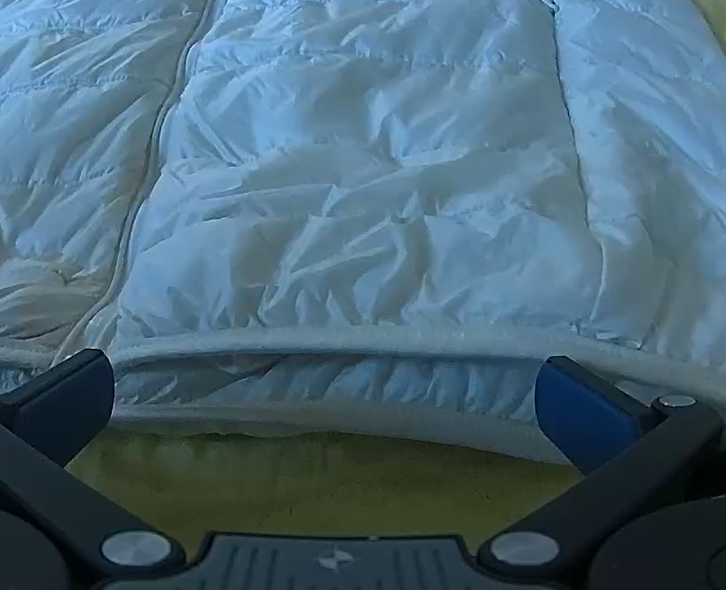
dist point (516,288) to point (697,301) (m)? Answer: That's roughly 0.059 m.
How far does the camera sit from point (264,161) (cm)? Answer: It's 22.7 cm away.
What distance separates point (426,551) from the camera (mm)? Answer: It's 61 mm away.
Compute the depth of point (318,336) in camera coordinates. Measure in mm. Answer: Point (318,336) sits about 177 mm away.
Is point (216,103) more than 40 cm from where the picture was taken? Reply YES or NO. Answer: NO
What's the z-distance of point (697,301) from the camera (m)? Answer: It's about 0.177 m away.
